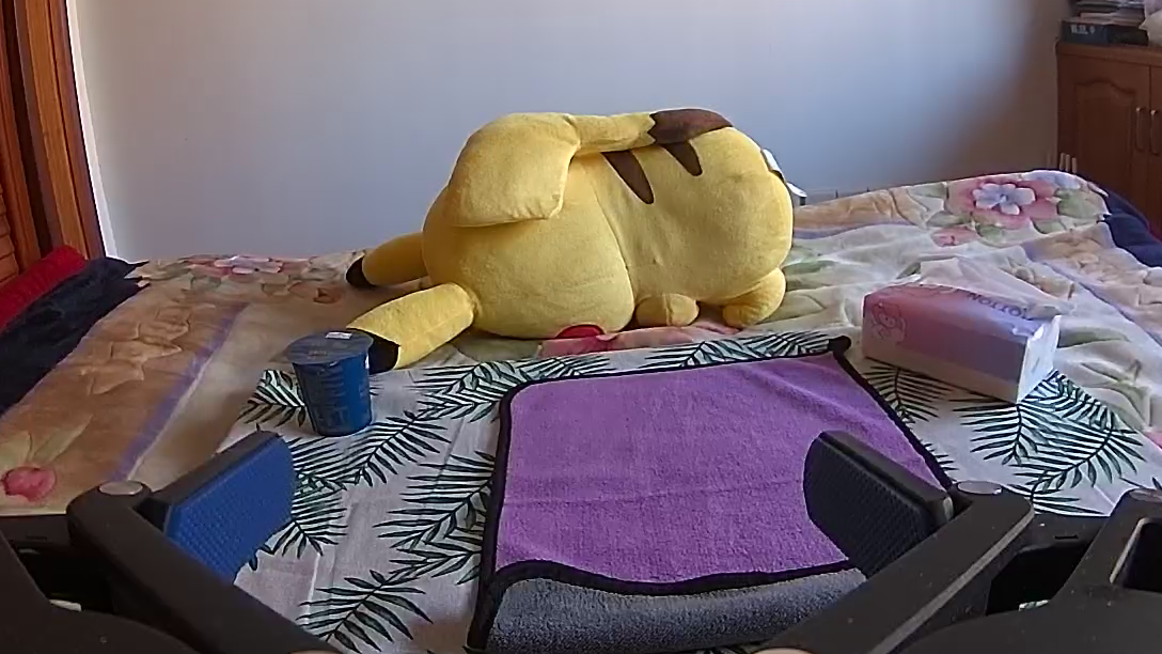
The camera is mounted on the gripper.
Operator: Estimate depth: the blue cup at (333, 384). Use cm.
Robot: Looks like 58.0 centimetres.
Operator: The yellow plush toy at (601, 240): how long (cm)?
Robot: Approximately 37.7 centimetres.
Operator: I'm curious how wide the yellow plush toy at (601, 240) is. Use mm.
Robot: About 214 millimetres across.
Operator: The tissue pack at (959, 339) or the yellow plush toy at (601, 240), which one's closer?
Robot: It looks like the tissue pack is nearer.
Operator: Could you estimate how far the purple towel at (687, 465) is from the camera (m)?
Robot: Roughly 0.507 metres from the viewpoint.
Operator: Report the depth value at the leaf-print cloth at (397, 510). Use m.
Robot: Maybe 0.478 metres.
